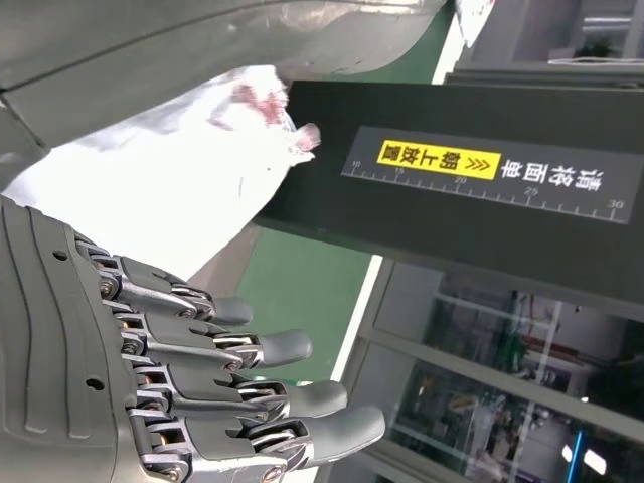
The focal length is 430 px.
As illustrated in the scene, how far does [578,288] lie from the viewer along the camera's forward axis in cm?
27.5

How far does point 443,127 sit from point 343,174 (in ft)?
0.28

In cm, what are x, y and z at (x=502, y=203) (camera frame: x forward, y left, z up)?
(31.1, -12.5, 2.6)

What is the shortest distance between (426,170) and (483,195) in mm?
48

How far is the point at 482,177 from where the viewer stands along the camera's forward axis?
0.32 m

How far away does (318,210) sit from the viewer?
370 mm

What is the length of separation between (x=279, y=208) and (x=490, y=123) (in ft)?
0.60

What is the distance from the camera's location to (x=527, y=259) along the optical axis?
0.960 feet

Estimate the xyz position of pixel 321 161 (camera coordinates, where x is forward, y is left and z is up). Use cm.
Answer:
(38.5, 0.1, 7.1)

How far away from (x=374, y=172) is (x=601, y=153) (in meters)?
0.15

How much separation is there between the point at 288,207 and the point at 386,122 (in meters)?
0.11

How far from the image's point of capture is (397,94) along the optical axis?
377 mm

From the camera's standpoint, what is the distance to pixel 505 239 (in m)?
0.30

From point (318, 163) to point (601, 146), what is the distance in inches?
8.14

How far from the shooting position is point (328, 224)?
361mm

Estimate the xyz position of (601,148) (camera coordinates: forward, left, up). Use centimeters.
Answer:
(29.8, -18.3, 6.1)

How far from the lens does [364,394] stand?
103.07 inches

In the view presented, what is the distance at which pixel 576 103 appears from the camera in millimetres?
315
